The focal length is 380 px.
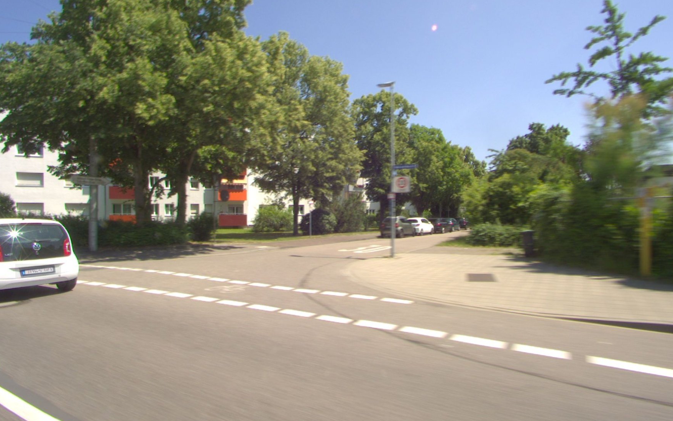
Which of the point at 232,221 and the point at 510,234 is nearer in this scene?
the point at 510,234

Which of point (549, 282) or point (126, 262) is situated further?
point (126, 262)

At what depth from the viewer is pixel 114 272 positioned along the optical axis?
33.8 ft

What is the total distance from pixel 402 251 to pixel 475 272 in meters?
8.38

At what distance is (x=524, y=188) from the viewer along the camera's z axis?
20395 millimetres

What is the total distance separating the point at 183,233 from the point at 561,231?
15.6 meters

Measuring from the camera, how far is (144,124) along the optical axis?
16.2m

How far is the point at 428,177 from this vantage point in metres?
39.5

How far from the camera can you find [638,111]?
9.30 m

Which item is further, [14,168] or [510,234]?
[14,168]

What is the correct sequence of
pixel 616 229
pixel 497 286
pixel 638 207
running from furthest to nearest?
pixel 638 207 → pixel 616 229 → pixel 497 286

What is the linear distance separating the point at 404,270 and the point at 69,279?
8.09m

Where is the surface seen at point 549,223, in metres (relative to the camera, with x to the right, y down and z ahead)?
(6.77, 0.40, 12.10)

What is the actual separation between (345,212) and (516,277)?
2338 centimetres

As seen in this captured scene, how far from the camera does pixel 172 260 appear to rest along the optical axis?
13333 mm

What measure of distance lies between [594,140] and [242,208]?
3650cm

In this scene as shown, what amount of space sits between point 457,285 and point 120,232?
15.6 metres

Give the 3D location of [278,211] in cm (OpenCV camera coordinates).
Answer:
(-566, 13, 3647)

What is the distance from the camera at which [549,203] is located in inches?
478

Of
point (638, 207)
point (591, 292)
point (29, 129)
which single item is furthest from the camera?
point (29, 129)

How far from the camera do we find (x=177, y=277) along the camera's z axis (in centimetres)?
941

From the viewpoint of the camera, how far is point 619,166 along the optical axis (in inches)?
370

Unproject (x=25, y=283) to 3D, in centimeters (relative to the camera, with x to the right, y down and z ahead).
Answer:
(-534, 121, 635)
